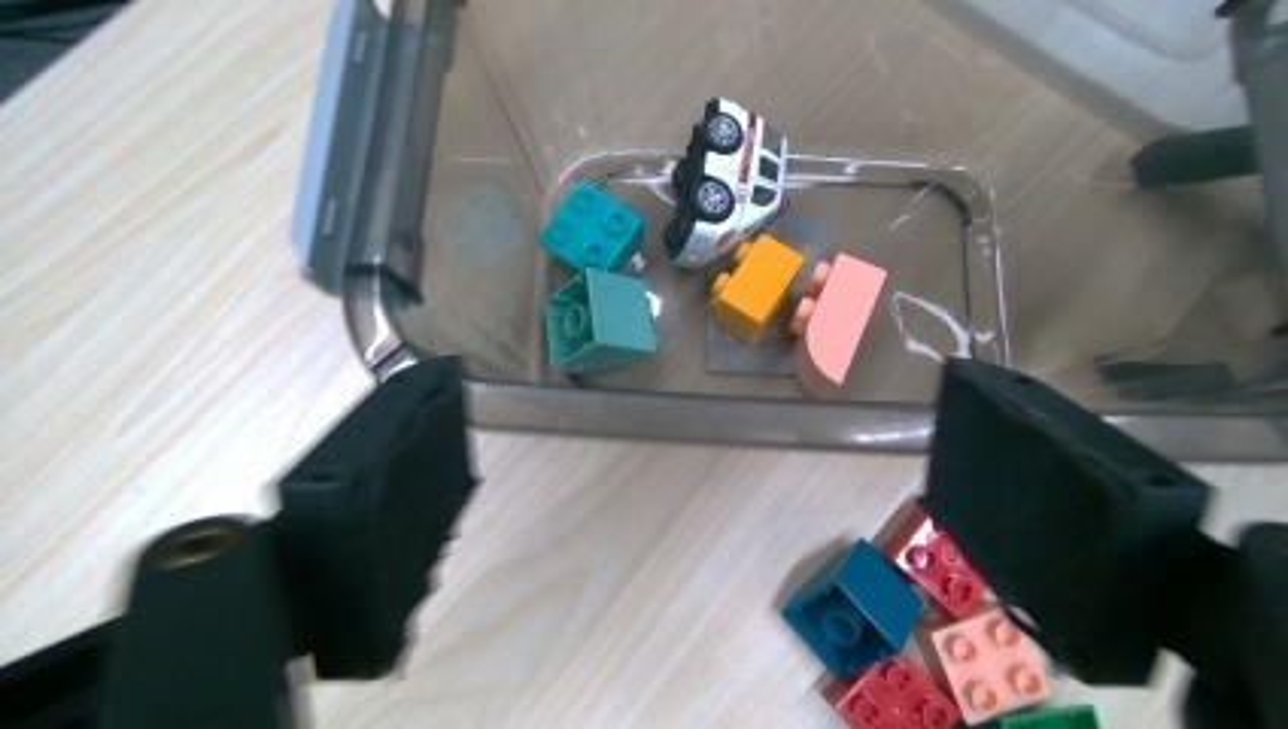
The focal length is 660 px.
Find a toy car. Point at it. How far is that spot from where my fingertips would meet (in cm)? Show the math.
Where the fingertips would meet: at (699, 408), depth ~ 11.4 cm
Toy car: at (730, 183), depth ~ 24.6 cm
Ahead = object depth - fingertip depth = 24.6 - 11.4 = 13.2 cm
Right of the fingertips ~ 2.3 cm
Down from the fingertips ~ -7.5 cm
Distance = sqrt(ahead**2 + right**2 + down**2) = sqrt(13.2**2 + 2.3**2 + (-7.5)**2) = 15.4 cm
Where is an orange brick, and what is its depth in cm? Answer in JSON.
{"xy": [754, 284], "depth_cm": 24.7}
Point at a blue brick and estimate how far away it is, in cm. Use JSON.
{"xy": [849, 602], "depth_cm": 23.4}
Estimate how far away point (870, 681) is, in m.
0.228
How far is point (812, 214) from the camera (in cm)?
29.0
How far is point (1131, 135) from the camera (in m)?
0.296
